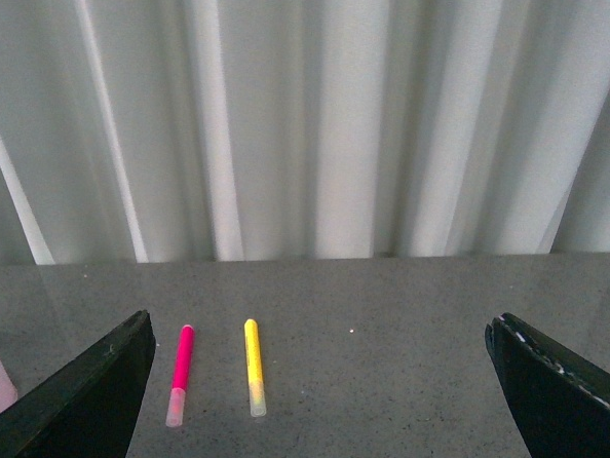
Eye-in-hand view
Prompt: how should u move the fingers to reach the yellow marker at (x=255, y=370) (side, height, depth)
(in millimetres) A rough figure will do. Spell it out.
Response: left thirty-eight millimetres, down two hundred eighty-six millimetres and forward two hundred thirty-nine millimetres

Prompt: In the direction the fingers point, how far is the pink pen at (x=186, y=339) ahead of the jaws, in millimetres? A rough figure will do. Spell it out.
Response: two hundred eighty-five millimetres

Prompt: How do I reposition the tool tip sideways and up or down so it's aimed at the pink pen at (x=186, y=339), in millimetres? A rough figure will do. Spell it out.
Response: left one hundred twenty-three millimetres and down two hundred eighty-five millimetres

